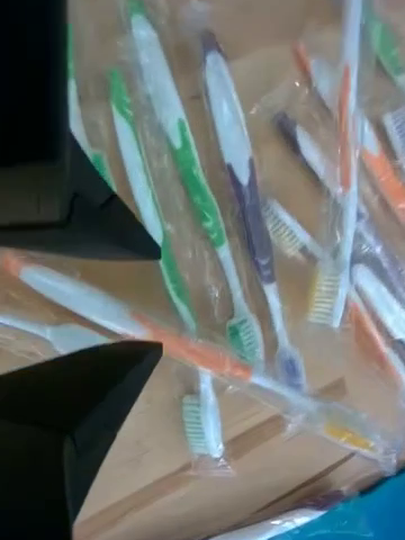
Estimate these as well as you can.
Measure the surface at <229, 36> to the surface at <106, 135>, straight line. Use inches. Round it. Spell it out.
Three inches
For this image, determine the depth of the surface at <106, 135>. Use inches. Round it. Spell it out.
Seven inches
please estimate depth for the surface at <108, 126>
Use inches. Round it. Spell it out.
Seven inches
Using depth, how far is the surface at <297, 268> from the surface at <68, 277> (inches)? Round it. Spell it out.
Four inches
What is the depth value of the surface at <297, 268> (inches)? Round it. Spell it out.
Seven inches
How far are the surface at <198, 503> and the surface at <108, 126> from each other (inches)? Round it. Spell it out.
Seven inches
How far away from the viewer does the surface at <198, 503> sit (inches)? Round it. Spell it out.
Seven inches
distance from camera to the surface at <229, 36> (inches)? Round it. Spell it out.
Seven inches
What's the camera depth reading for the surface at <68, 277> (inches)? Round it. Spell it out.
Seven inches
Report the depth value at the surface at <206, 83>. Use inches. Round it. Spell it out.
Seven inches
